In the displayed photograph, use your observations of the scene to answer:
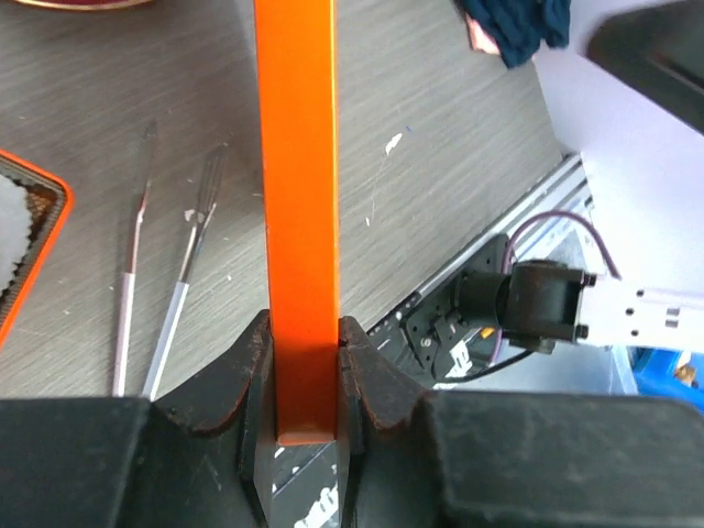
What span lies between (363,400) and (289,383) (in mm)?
40

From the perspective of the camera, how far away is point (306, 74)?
97mm

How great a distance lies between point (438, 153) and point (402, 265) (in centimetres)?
13.8

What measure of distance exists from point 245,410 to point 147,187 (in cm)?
32.3

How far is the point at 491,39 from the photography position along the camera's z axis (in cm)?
58.7

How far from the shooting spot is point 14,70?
0.987ft

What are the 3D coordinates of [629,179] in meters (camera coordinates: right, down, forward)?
(0.388, -0.118, 0.699)

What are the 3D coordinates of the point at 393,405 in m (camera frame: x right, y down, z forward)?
(0.006, 0.023, 0.078)

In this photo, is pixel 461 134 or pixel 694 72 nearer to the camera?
pixel 694 72

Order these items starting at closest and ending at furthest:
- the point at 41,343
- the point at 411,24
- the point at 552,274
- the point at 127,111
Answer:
the point at 41,343 → the point at 127,111 → the point at 552,274 → the point at 411,24

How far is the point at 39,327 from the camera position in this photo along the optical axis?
31.4cm

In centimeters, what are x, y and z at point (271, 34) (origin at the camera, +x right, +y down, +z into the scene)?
(-1.6, -4.6, 9.4)

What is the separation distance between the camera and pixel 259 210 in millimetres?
415

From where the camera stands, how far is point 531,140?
0.66m

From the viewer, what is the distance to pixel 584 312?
0.44 m

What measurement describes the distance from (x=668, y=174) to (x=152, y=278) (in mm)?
659

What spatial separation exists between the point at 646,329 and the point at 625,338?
0.02 m

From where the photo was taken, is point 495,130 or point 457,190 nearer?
point 457,190

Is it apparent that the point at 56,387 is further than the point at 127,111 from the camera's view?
No

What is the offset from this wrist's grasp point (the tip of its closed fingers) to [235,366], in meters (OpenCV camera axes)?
(-0.009, 0.002, -0.053)

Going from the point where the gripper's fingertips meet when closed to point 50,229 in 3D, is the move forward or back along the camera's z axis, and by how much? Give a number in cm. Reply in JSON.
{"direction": "forward", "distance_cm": 12.9}

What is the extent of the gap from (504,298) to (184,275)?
12.96 inches

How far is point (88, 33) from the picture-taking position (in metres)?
0.33

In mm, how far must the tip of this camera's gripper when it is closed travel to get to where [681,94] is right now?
140

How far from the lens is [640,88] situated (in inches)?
6.45

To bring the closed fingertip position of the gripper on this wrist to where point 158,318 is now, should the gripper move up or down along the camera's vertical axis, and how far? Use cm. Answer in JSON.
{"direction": "down", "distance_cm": 2.4}

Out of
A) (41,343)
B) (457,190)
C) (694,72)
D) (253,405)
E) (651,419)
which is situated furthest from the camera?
(457,190)
